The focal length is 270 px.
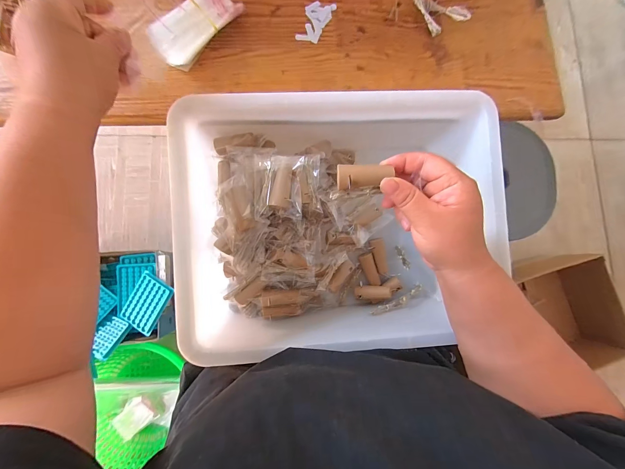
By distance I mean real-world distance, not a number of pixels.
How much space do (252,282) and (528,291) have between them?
0.974 metres

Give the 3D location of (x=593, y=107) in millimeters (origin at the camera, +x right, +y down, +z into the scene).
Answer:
(975, -440, 940)

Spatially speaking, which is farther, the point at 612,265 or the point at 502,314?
the point at 612,265

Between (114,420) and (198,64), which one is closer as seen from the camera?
(198,64)

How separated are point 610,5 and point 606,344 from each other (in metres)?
1.174

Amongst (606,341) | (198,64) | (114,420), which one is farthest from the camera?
(606,341)

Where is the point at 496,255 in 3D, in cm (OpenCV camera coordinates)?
(21.5, 2.5, 31.7)

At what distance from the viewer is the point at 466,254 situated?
0.739 feet

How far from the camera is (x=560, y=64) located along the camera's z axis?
99.7cm

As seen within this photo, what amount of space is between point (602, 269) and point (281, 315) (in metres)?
0.914

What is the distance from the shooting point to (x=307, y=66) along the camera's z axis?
0.333 metres

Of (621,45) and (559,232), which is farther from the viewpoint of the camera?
(621,45)

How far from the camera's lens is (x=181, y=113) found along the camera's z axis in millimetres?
283

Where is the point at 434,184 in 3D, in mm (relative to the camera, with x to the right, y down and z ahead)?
(106, -43, 234)

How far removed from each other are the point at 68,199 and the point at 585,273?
1.144m

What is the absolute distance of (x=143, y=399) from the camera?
72.5cm

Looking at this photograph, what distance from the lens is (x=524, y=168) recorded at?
646mm

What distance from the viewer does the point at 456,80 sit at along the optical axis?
347 millimetres

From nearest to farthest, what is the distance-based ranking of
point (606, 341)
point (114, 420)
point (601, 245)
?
1. point (114, 420)
2. point (606, 341)
3. point (601, 245)

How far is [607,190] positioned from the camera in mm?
921

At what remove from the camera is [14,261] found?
0.179 meters

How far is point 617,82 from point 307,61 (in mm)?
1311

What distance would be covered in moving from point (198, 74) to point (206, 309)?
0.975 ft
